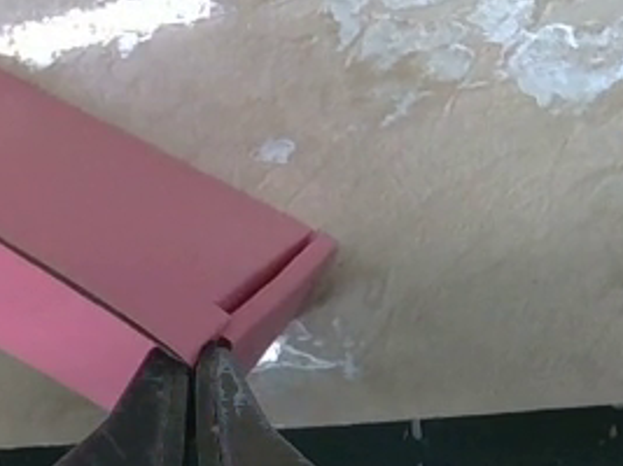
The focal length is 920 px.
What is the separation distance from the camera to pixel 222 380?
0.125 metres

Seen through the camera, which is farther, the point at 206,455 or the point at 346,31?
the point at 346,31

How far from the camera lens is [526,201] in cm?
22.1

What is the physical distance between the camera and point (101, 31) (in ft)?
0.773

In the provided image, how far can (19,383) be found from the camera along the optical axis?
0.828ft

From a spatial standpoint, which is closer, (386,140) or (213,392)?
(213,392)

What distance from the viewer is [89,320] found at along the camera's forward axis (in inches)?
6.11

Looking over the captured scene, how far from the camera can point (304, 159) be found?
23.0 cm

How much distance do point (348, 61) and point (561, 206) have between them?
6.0cm

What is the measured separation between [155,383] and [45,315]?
0.043 m

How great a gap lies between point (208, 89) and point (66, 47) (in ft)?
0.134

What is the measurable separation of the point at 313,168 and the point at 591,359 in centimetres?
8.0

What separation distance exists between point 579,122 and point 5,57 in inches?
5.77

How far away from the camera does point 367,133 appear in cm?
22.6

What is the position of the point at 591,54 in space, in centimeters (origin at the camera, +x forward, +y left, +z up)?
(21.5, -6.2, 4.0)

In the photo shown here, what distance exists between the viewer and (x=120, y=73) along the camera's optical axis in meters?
0.236

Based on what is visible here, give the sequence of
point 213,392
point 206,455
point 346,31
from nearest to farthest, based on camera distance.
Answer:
point 206,455
point 213,392
point 346,31

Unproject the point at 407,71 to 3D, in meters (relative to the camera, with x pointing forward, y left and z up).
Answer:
(0.223, -0.022, 0.038)

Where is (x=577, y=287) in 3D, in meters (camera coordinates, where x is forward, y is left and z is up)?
(0.221, -0.061, -0.013)

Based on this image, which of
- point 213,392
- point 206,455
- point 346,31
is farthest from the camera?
point 346,31

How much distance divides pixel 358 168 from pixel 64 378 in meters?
0.097

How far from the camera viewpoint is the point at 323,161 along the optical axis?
22.9 cm
